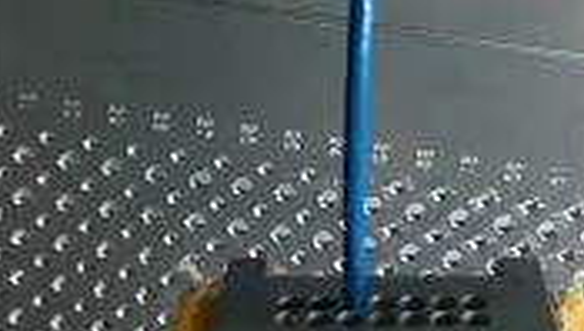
Q: how far apart the spot at pixel (318,51) and the spot at pixel (211,28)
A: 7.4 centimeters
B: 11.6 centimeters
C: 4.8 centimeters
D: 3.1 centimeters
A: C
Q: What's the distance between the spot at pixel (388,31) and the spot at pixel (318,91)?
A: 4.1 centimeters
B: 7.3 centimeters
A: A
Q: How far is the spot at pixel (415,185) to the spot at pixel (548,229)?
A: 10.3 centimeters
B: 4.0 centimeters
C: 2.5 centimeters
D: 6.4 centimeters
A: D
